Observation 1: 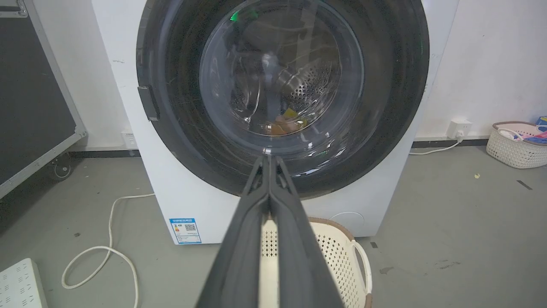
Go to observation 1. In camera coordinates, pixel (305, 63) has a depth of 40.4 centimetres.
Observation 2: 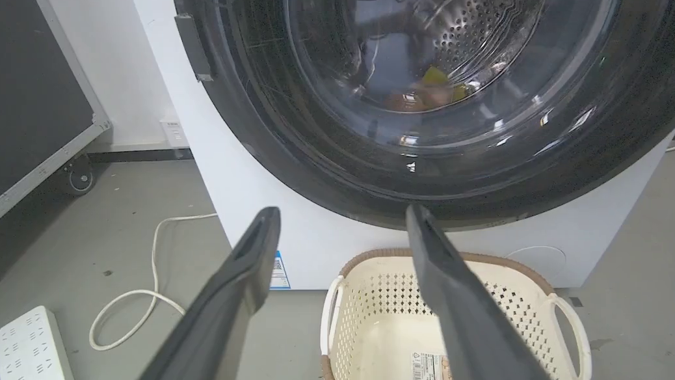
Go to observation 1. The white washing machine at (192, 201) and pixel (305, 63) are 41.7 centimetres apart.
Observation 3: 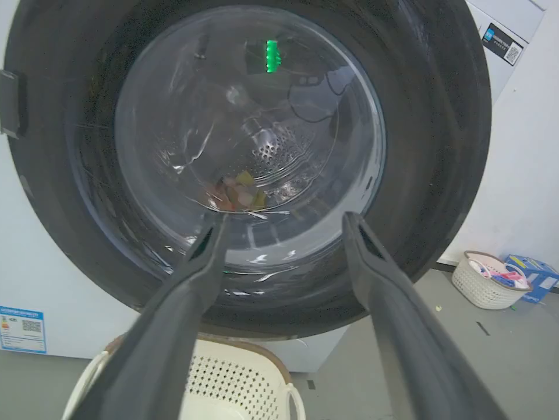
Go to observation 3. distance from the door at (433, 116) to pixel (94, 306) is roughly 54.2 centimetres
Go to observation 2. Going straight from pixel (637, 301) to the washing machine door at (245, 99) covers 73.5 centimetres.
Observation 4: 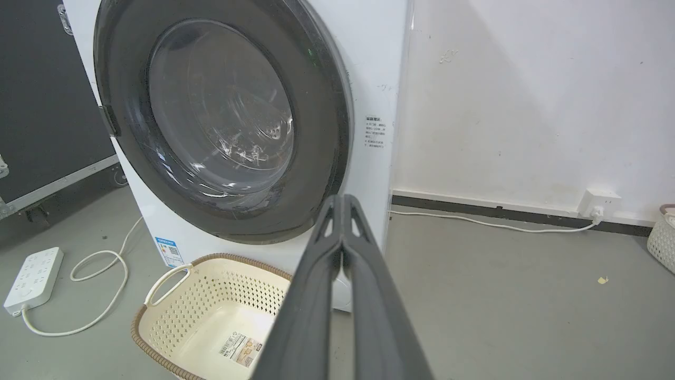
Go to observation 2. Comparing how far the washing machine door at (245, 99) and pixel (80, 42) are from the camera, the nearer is the washing machine door at (245, 99).
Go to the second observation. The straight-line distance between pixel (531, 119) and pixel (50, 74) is 113.0 centimetres.
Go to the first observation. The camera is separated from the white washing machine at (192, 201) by 52.4 centimetres.
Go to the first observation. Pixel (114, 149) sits 106.0 centimetres from the camera.
